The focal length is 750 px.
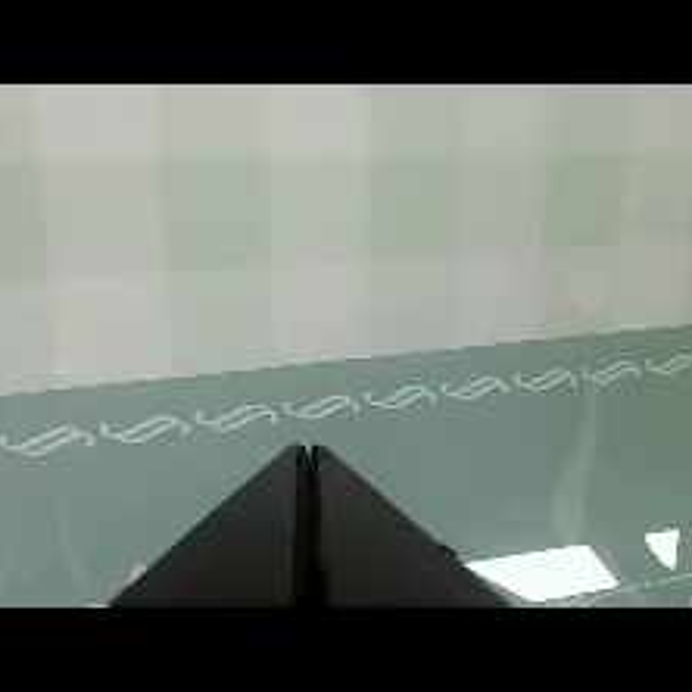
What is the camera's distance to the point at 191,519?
294mm

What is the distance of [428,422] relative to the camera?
32.4 cm

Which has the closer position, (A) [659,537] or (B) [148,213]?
(B) [148,213]

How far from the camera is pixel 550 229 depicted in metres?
0.325

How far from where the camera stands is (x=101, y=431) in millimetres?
276

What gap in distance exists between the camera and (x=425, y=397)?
0.321 m

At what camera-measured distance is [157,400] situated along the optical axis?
0.281 meters

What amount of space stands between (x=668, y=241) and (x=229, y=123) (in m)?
0.208

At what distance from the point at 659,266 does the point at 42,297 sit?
267mm

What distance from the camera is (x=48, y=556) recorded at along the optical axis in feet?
0.912

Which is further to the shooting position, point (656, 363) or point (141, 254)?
point (656, 363)

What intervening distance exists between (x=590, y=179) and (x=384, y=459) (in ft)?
0.491

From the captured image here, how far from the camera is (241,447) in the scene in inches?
11.66

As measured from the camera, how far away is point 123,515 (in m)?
0.285

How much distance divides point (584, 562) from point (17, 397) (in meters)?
0.273

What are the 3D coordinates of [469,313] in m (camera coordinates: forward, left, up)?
(0.320, -0.052, 0.014)

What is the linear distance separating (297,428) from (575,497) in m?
0.146

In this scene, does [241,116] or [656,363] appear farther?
[656,363]

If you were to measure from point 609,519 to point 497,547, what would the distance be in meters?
0.063

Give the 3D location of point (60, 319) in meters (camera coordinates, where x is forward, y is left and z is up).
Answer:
(0.262, 0.101, 0.009)

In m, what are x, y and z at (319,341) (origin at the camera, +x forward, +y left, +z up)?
(0.299, 0.011, 0.002)
